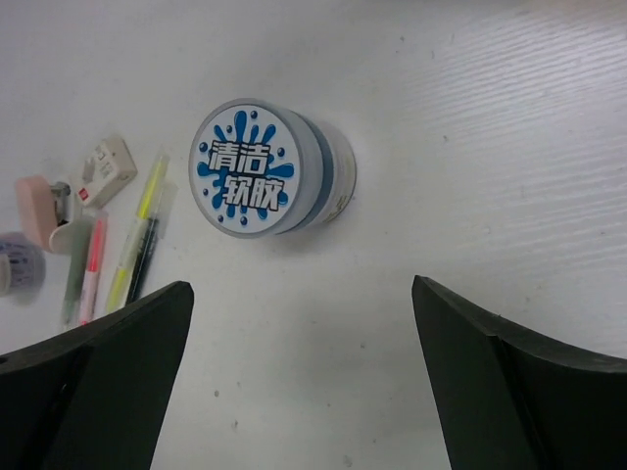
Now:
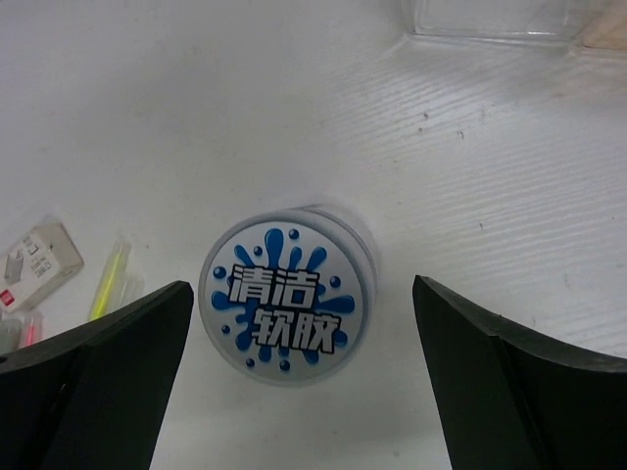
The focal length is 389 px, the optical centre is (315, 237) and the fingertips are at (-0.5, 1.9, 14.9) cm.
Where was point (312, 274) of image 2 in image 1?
[265, 146]
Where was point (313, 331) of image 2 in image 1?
[264, 193]
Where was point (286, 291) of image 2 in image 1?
[247, 160]
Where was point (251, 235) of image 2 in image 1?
[225, 116]
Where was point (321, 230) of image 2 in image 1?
[273, 111]
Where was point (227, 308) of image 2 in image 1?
[207, 175]
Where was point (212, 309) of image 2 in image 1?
[197, 176]
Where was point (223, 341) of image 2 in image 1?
[204, 202]
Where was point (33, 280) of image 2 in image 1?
[101, 180]
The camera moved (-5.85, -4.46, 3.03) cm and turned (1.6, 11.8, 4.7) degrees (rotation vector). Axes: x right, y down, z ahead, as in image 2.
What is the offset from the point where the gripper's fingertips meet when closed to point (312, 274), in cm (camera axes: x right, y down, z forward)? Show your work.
In image 1: (265, 146)
Lens distortion: small
Corrected for the turn = (265, 146) rotated by (-1.6, -11.8, -4.7) degrees = (173, 161)
Disparity in x = 173 - 312 = -139 px
Pixels from centre = 173 - 315 = -142 px
Depth = (focal length * move right - pixels from centre * move ahead) / disparity = (389 * (-5.85) - (-142) * 3.03) / (-139) = (-2275.65 - (-430.26)) / (-139) = -1845.39 / (-139) = 13.3 cm
Right of the camera = (x - centre x) * depth / focal length = (312 - 315) * 13.3 / 389 = -0.1 cm
Down from the camera = (y - centre y) * depth / focal length = (274 - 237) * 13.3 / 389 = 1.3 cm
From the fingertips = (right, down, depth) - fingertips = (-0.1, 1.3, 13.3) - (-0.5, 1.9, 14.9) = (0.4, -0.6, -1.6) cm
Would the fingertips close on that exact spot? maybe
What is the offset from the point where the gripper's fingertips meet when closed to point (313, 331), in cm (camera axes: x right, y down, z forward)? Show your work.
In image 1: (264, 193)
Lens distortion: small
Corrected for the turn = (264, 193) rotated by (-1.6, -11.8, -4.7) degrees = (176, 210)
Disparity in x = 176 - 313 = -137 px
Pixels from centre = 176 - 315 = -139 px
Depth = (focal length * move right - pixels from centre * move ahead) / disparity = (389 * (-5.85) - (-139) * 3.03) / (-137) = (-2275.65 - (-421.17)) / (-137) = -1854.48 / (-137) = 13.5 cm
Right of the camera = (x - centre x) * depth / focal length = (313 - 315) * 13.5 / 389 = -0.1 cm
Down from the camera = (y - centre y) * depth / focal length = (331 - 237) * 13.5 / 389 = 3.3 cm
From the fingertips = (right, down, depth) - fingertips = (-0.1, 3.3, 13.5) - (-0.5, 1.9, 14.9) = (0.4, 1.4, -1.4) cm
Would the fingertips close on that exact spot? yes
